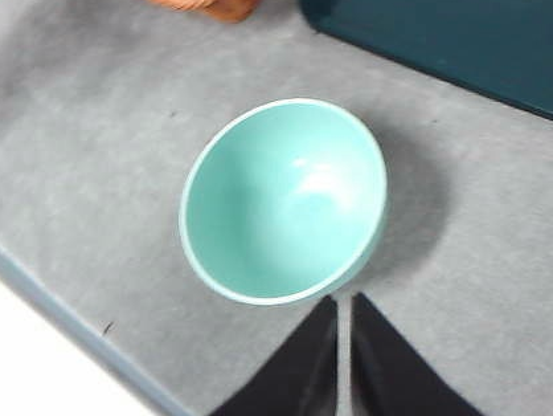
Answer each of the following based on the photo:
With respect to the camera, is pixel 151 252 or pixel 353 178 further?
pixel 151 252

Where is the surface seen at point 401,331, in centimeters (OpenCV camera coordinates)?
(6.9, 6.8, 32.9)

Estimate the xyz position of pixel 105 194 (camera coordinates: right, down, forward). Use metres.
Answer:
(-0.123, -0.011, 0.451)

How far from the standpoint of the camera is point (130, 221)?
43.3cm

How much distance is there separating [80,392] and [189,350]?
0.077 meters

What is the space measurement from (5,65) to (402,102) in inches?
14.44

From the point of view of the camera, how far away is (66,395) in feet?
1.314

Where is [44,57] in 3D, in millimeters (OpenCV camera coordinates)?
(-199, -130, 535)

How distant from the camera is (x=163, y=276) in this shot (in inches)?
15.98

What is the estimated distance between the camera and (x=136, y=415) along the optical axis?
14.80 inches

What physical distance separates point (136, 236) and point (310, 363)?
348 millimetres

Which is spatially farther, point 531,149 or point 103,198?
point 103,198

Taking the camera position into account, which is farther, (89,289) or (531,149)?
(89,289)

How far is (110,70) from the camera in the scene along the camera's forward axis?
49.7cm

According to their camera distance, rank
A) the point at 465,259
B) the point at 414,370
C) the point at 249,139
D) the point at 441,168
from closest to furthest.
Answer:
the point at 414,370 → the point at 465,259 → the point at 441,168 → the point at 249,139

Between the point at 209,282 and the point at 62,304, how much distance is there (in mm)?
142

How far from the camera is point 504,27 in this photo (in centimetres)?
36.2

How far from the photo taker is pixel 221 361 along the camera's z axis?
1.206 feet

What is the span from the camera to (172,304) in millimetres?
395

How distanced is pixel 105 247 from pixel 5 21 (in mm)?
278

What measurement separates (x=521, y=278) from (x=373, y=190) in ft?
0.308

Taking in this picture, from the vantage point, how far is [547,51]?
34.5cm

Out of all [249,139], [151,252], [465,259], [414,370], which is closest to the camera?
[414,370]
